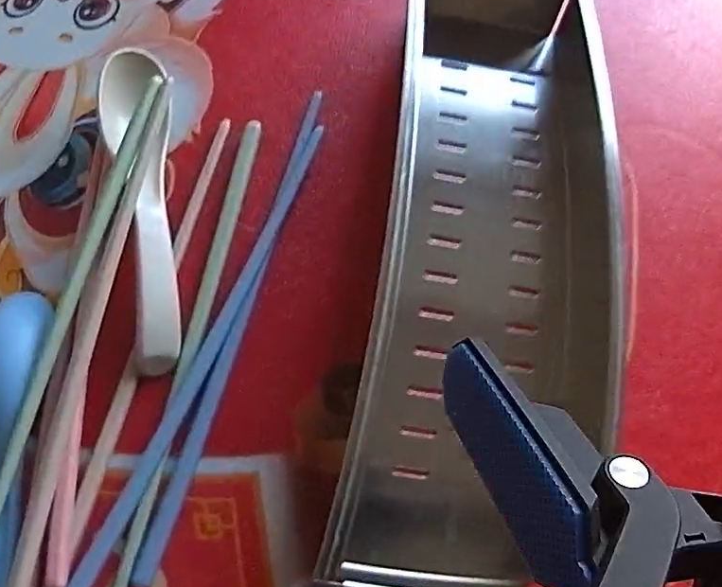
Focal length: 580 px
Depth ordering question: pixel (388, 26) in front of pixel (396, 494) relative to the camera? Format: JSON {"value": false}
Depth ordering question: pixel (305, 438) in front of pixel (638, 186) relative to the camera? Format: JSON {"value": true}
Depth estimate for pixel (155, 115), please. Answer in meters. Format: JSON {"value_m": 0.223}
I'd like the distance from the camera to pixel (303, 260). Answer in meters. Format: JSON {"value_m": 0.242}
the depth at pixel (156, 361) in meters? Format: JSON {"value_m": 0.213}
